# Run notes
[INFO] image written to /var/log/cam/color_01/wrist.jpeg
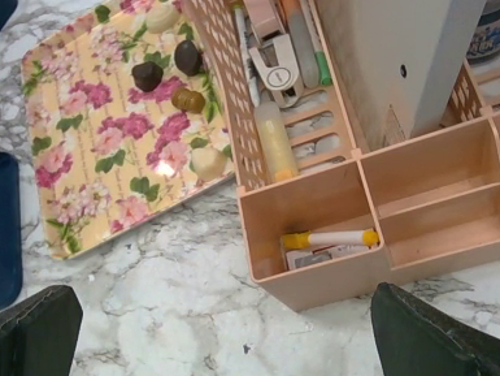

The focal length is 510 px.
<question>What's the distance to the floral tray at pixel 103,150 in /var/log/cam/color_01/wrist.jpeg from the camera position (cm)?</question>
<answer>approximately 52.4 centimetres</answer>
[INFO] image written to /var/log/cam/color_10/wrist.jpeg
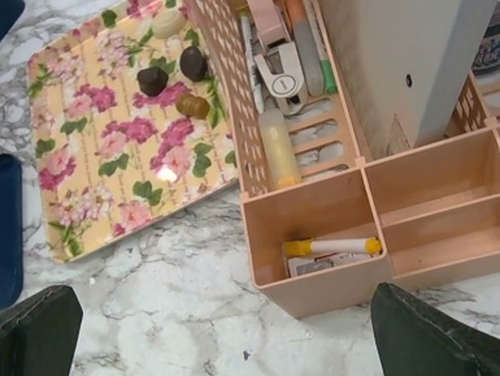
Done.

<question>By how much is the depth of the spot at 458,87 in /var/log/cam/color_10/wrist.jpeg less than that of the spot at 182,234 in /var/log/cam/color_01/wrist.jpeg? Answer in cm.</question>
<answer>17.0 centimetres</answer>
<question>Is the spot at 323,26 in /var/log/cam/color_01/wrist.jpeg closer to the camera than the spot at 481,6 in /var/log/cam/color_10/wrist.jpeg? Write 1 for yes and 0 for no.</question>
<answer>0</answer>
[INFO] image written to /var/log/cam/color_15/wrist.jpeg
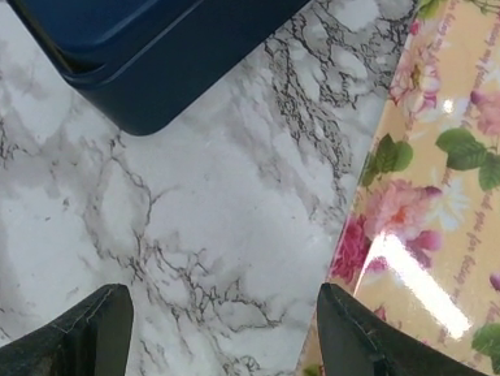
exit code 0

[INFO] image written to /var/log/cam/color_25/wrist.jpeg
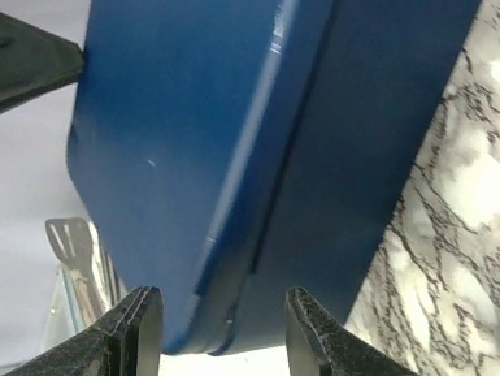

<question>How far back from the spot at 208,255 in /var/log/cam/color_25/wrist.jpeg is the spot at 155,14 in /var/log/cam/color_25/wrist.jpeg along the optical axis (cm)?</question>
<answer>approximately 4.8 centimetres</answer>
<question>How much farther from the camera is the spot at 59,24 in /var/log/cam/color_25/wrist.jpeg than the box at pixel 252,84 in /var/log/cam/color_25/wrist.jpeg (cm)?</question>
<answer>approximately 28.1 centimetres</answer>
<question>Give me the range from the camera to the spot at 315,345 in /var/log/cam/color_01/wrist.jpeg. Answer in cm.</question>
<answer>approximately 37.1 centimetres</answer>
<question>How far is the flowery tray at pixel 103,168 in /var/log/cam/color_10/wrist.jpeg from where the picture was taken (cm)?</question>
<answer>approximately 51.8 centimetres</answer>
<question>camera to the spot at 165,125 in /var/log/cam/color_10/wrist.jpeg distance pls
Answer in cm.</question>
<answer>approximately 51.3 centimetres</answer>
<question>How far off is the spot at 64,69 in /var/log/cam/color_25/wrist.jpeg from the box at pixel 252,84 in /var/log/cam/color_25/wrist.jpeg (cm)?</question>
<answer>approximately 17.0 centimetres</answer>
